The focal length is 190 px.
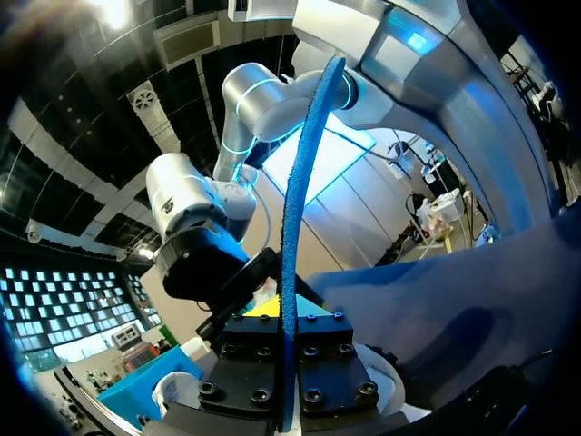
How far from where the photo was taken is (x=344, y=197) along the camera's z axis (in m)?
2.33

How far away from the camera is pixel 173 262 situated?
0.13 m

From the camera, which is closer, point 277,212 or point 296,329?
point 296,329

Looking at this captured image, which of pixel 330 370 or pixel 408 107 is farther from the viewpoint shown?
pixel 408 107

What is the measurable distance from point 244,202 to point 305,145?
0.948ft

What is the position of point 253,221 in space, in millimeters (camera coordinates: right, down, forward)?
(-404, -17, 2183)

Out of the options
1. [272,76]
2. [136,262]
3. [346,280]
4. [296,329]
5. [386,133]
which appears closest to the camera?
[296,329]

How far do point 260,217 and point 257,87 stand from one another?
1912mm

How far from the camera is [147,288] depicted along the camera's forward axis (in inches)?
79.79

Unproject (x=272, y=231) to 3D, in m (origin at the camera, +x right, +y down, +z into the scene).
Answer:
(-0.180, 0.095, 2.145)

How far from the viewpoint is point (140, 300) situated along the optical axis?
4.64 m

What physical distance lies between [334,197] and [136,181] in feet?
15.11

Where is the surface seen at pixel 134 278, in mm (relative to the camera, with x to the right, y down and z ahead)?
(-5429, 1963, 4934)

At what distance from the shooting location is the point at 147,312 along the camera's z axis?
4.54 metres

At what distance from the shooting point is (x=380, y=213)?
234.0 cm

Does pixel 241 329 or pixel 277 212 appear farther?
pixel 277 212

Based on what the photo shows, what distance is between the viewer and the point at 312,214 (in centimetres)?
217.9

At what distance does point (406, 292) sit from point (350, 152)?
1727mm

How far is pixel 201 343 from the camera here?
1639 mm

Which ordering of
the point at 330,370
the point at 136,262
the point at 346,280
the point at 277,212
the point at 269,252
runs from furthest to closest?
the point at 136,262, the point at 277,212, the point at 346,280, the point at 269,252, the point at 330,370

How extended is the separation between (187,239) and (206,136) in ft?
17.15

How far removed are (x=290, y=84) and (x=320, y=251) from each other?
192.5cm

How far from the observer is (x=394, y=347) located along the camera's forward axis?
0.564 feet
